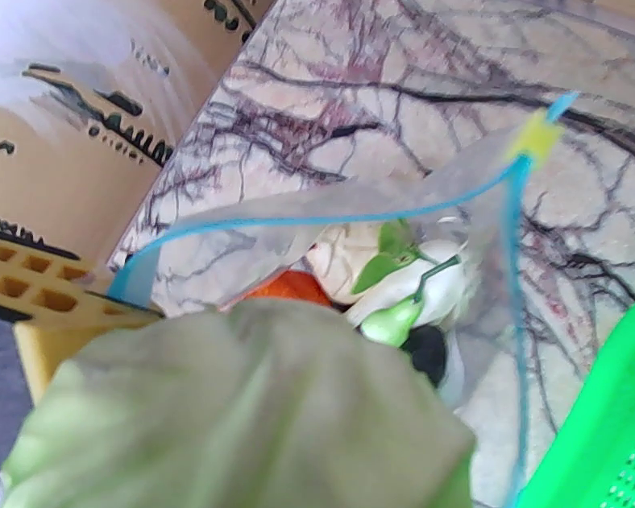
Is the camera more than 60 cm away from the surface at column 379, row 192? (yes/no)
No

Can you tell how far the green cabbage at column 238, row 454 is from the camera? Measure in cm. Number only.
6.9

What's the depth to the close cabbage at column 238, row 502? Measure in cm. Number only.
6.5

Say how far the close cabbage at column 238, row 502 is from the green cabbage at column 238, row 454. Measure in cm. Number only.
0.7

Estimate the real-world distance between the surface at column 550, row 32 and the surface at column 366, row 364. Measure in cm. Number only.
43.6

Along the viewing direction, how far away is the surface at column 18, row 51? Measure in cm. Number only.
47.3

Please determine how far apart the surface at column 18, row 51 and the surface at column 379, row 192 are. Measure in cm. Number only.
39.4

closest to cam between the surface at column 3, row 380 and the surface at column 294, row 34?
surface at column 3, row 380

